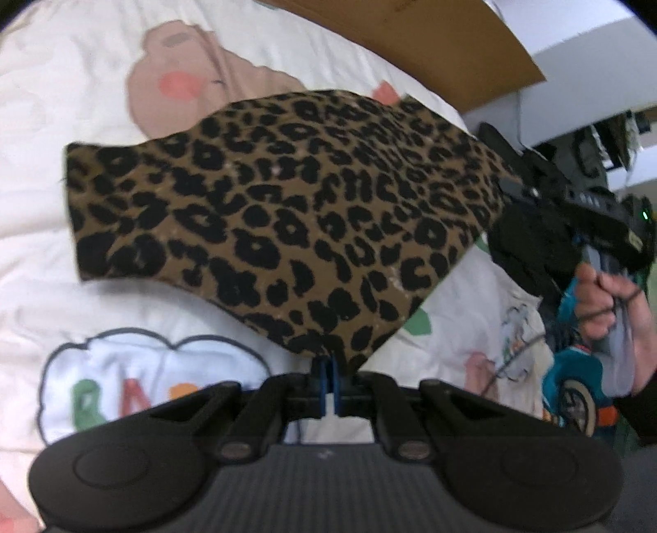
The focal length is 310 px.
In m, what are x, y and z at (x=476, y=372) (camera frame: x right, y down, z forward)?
(0.188, 0.122, 0.321)

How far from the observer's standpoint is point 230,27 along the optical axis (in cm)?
21.3

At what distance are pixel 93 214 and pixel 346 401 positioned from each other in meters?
0.15

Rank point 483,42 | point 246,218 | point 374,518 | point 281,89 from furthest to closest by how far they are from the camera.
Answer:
point 483,42
point 281,89
point 246,218
point 374,518

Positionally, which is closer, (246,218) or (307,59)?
(246,218)

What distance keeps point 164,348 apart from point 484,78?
56.5 centimetres

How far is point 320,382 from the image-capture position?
9.5 centimetres

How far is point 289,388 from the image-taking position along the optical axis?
90mm

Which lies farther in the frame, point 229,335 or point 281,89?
point 281,89

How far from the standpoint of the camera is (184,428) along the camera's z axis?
0.06 m

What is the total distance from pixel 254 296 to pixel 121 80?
188mm

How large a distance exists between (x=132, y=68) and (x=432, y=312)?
1.121 ft

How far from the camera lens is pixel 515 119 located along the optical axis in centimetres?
49.0

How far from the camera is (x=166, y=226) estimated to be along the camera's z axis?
0.14 metres

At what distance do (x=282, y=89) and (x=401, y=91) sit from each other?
0.711ft

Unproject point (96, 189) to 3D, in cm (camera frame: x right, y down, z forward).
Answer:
(-12.5, -4.6, 12.2)

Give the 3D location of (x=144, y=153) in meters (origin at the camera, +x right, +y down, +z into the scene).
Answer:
(-0.112, -0.074, 0.148)

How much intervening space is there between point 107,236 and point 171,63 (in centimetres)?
15.5

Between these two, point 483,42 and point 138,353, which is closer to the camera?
point 138,353

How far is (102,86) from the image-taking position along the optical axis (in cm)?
13.5

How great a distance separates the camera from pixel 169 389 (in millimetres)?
145

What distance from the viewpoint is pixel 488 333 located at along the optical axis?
0.35 metres

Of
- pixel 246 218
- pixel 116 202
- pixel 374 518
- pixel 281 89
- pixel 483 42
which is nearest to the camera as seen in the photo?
pixel 374 518
